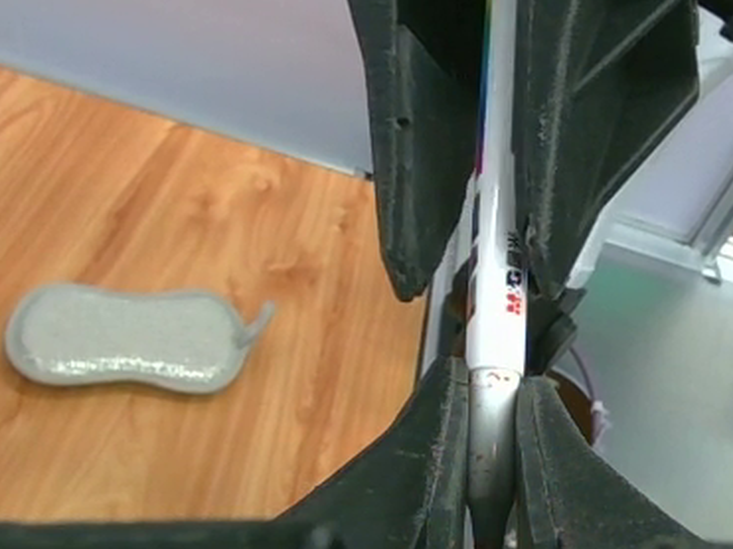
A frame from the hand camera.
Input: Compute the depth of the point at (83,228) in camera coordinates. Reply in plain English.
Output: From where the picture was taken, the point at (83,228) is about 70.3 cm away.
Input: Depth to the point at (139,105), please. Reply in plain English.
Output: The camera depth at the point at (139,105) is 91.5 cm.
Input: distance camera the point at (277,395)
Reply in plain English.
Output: Relative to the camera, the point at (277,395) sits at a depth of 62.7 cm.
